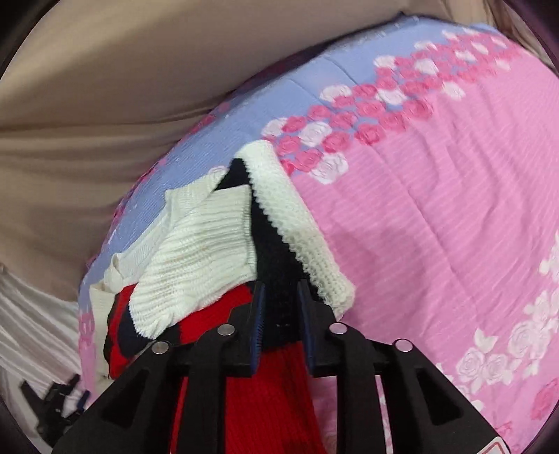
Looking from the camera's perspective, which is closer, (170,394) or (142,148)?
(170,394)

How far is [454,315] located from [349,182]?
0.122 m

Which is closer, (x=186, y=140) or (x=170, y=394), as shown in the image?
(x=170, y=394)

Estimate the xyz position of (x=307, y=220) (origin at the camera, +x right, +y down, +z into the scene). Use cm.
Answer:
(1.8, -0.9, 15.1)

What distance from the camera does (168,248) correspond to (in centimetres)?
16.1

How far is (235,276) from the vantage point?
6.20 inches

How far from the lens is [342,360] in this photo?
63 mm

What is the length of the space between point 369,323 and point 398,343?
0.050 m

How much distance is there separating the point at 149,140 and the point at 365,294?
526mm

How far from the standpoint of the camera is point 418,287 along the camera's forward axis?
4.24 inches

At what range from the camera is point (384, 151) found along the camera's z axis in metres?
0.154

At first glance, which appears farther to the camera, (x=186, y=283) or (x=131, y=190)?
(x=131, y=190)

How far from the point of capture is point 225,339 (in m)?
0.072

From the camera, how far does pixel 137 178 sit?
0.492 metres

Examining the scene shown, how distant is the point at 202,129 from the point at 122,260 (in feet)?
1.035

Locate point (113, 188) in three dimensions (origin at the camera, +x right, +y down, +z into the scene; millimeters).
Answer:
(-478, -127, 470)

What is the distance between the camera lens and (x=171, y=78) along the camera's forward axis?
0.276 metres
